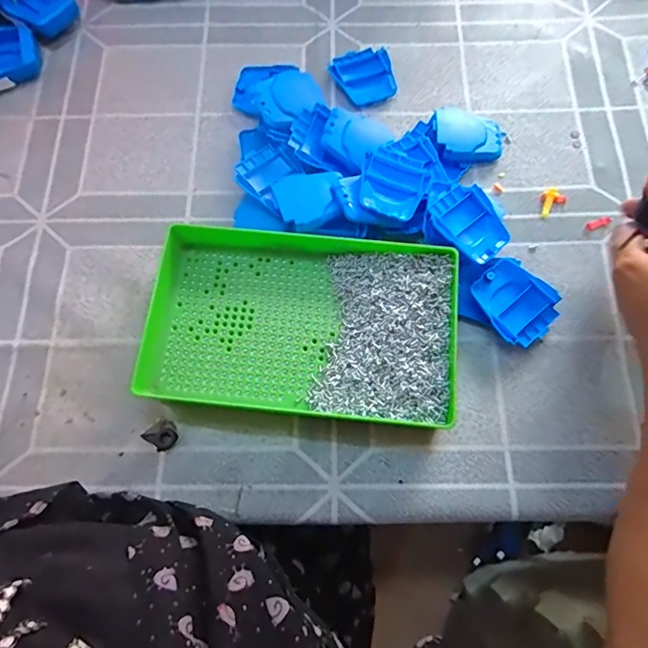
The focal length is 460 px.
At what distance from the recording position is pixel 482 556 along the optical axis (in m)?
0.90

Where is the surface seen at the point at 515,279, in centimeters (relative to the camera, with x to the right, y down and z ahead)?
(16.0, -3.8, 38.3)

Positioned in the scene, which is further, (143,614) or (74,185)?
(74,185)

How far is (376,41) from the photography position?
47.5 centimetres

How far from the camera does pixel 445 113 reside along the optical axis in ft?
1.41

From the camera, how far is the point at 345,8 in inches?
18.93

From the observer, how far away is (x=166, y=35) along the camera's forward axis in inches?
18.91

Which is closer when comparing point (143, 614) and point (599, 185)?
point (143, 614)

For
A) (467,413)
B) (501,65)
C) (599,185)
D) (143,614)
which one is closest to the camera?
(143,614)

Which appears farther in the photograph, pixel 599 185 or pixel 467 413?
pixel 599 185

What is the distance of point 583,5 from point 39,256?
585 mm

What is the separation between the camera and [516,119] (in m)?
0.44

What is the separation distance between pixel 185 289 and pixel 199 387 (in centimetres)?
8.7

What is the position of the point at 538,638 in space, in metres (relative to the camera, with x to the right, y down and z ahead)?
(0.262, 0.384, 0.560)

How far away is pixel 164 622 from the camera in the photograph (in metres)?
0.20

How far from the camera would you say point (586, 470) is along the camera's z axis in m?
0.35

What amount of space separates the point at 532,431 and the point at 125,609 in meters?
0.30

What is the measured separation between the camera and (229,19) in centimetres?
48.5

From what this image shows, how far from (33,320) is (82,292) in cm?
4.7

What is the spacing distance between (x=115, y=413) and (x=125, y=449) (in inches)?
1.23

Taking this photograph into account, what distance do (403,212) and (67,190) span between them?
31.3 centimetres

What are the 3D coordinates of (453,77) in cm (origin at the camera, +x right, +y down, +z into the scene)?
(12.9, -24.5, 45.7)

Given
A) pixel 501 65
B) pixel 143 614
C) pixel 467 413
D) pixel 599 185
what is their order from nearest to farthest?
pixel 143 614 < pixel 467 413 < pixel 599 185 < pixel 501 65
